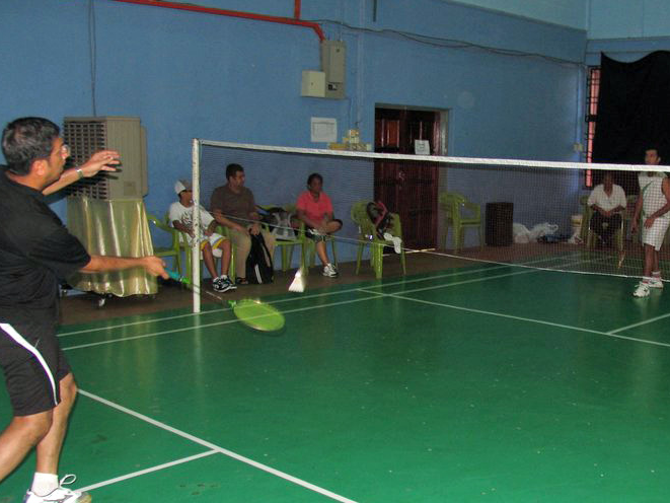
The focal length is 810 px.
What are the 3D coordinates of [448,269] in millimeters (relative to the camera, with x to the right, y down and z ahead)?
(1692, 264, 12036)

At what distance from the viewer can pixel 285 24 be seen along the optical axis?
11.6 m

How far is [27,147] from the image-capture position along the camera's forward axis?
3.49m

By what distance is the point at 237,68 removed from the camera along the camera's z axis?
1113cm

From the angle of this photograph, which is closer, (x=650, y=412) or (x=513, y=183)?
(x=650, y=412)

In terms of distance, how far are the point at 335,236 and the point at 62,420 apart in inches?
344

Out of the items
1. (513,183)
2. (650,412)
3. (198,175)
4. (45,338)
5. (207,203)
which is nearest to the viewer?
(45,338)

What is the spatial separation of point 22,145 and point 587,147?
15995mm

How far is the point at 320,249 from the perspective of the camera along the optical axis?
11.2 metres

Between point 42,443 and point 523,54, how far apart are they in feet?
45.6

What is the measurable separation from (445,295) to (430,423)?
4678 millimetres

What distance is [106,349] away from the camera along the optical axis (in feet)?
23.2

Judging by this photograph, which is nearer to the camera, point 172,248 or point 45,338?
point 45,338

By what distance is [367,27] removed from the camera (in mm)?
12692

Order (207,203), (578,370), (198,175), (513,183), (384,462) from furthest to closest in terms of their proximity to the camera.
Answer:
(513,183) → (207,203) → (198,175) → (578,370) → (384,462)

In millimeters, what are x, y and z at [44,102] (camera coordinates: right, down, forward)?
(-3317, -1694, 9240)

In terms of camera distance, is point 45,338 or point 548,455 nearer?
point 45,338

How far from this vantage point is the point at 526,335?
7.69m

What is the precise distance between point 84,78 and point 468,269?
599 cm

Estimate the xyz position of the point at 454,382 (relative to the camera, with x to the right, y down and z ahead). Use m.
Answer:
(0.91, 1.00, 6.14)

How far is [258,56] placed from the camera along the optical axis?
11.4 m

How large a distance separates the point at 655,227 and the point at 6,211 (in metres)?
8.41

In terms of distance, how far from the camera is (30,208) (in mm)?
3469
